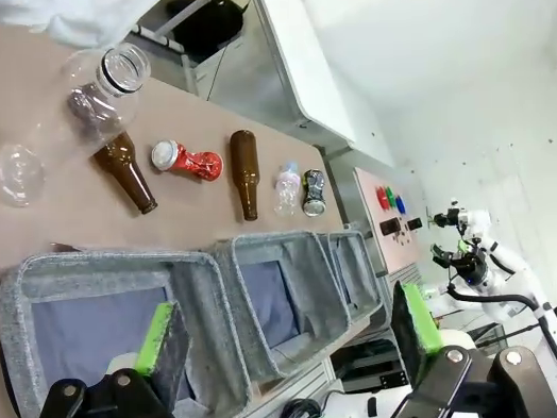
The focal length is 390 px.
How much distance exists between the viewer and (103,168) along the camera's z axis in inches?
19.38

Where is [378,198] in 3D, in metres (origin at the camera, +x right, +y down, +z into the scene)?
(0.598, -0.062, 2.244)

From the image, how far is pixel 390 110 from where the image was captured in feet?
11.006

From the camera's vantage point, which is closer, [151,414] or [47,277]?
[151,414]

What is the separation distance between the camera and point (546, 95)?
282.0 cm

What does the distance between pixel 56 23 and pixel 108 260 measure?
46.3 cm

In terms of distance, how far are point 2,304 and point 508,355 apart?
0.372 metres

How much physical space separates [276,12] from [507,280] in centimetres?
133.1

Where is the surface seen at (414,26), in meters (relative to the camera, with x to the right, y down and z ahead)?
(0.849, -1.131, 2.113)

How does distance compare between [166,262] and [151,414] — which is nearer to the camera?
[151,414]

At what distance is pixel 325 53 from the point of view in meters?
2.220

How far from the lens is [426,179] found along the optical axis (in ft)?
11.145

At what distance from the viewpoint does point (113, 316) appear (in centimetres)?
42.7

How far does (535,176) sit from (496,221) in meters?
0.550

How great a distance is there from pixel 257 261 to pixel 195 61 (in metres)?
2.118

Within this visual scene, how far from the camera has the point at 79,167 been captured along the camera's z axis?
0.457 m

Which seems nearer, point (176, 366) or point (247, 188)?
point (176, 366)

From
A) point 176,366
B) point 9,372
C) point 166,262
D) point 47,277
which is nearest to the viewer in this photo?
point 176,366

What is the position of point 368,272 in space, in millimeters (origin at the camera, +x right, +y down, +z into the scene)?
(256, 182, 1072)

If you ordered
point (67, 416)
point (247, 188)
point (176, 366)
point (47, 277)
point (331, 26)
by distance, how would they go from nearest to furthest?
point (67, 416)
point (176, 366)
point (47, 277)
point (247, 188)
point (331, 26)

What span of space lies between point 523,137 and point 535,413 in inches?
144.04

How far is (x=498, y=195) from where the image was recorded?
120.89 inches

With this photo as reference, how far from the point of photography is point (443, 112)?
130.61 inches
